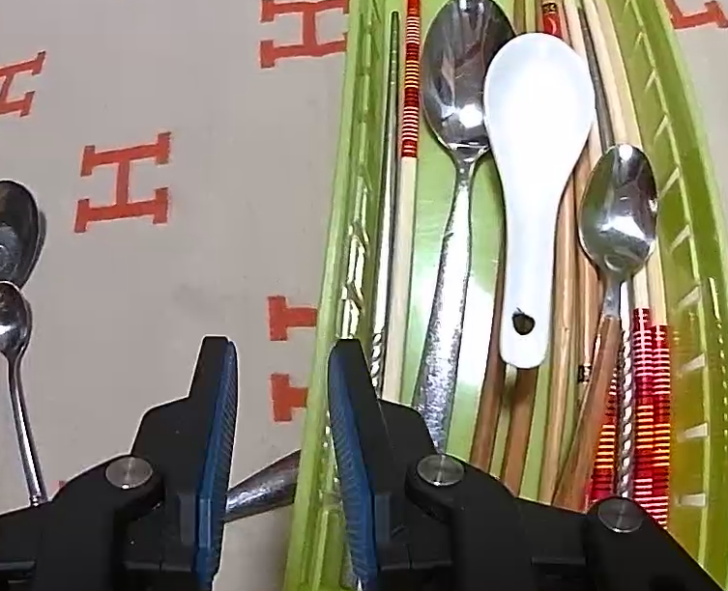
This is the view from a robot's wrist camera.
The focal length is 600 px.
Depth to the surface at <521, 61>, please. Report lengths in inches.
It's roughly 7.7 in from the lens.
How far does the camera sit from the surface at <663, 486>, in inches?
That's 6.5 in.
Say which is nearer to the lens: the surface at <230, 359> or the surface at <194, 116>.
The surface at <230, 359> sits closer.
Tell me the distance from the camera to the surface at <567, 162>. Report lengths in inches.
Its depth is about 7.4 in.
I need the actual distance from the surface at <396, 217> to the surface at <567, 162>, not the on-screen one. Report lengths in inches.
I get 2.5 in.
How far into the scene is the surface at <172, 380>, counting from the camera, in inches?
About 8.1 in.
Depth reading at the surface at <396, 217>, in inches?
I'd estimate 8.2 in.
